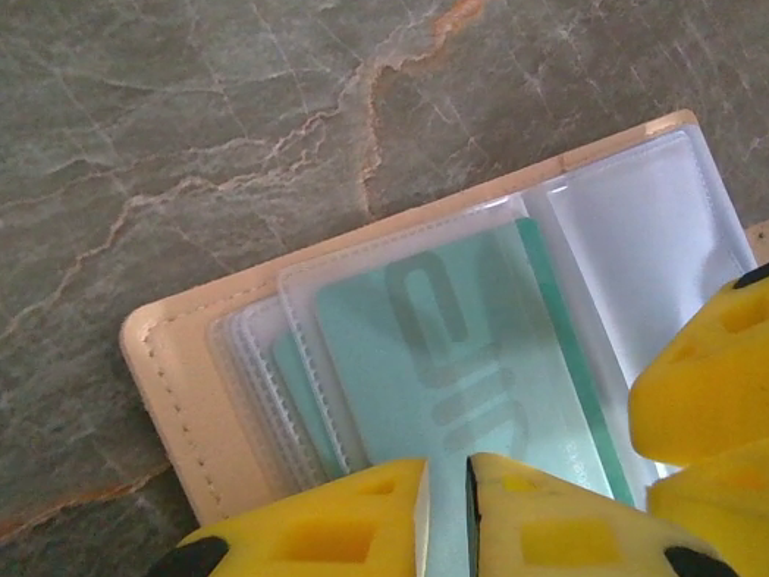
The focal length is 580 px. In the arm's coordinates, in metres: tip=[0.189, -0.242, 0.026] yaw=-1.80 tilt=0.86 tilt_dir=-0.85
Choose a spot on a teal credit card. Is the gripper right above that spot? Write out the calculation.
Teal credit card: at (451, 341)
Going straight down, the gripper lands at: (417, 481)
Error right in the image ≈ 0.008 m
Error up in the image ≈ 0.024 m
Image right, in the arm's axes = (cos(yaw), sin(yaw)) = (cos(-1.80), sin(-1.80)) = (-0.227, -0.974)
Image up, in the arm's axes = (-sin(yaw), cos(yaw)) = (0.974, -0.227)
Move = error right · image right + error up · image up = 0.008 · (-0.227, -0.974) + 0.024 · (0.974, -0.227) = (0.022, -0.013) m
New position = tip + move = (0.189, -0.242) + (0.022, -0.013) = (0.211, -0.255) m
Distance to move = √(0.022² + (-0.013)²) = 0.026 m
Lined up (within 0.02 m)? 0.026 ≥ 0.02, so no
